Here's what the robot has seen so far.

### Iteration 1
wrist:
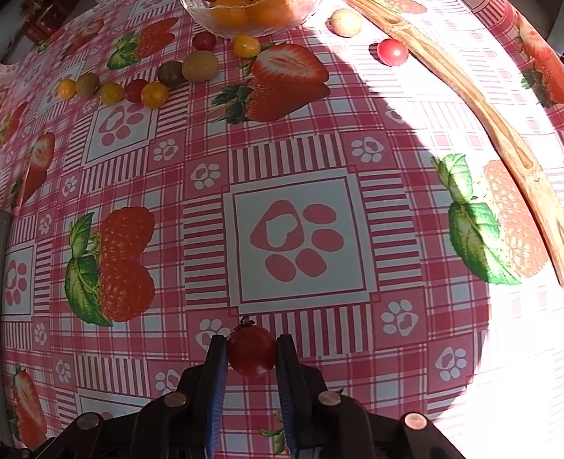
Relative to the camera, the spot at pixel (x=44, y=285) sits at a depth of 167 millimetres.
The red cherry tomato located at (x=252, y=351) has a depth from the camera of 106 millimetres.

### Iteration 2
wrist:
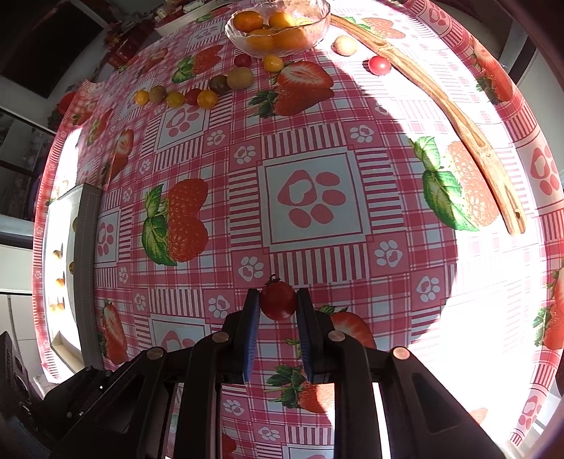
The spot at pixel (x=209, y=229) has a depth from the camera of 168 millimetres.
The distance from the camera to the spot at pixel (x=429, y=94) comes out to 127 millimetres.
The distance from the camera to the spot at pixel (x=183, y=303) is 167 millimetres.
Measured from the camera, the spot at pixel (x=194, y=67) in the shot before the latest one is 178 millimetres away.
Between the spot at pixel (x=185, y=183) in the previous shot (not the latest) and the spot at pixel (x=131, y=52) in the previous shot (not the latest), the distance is 200 millimetres.
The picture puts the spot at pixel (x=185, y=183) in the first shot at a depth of 169 millimetres.
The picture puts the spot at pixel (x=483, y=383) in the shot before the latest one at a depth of 112 millimetres.
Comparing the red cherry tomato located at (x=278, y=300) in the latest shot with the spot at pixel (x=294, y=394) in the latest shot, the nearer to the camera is the red cherry tomato located at (x=278, y=300) in the latest shot.
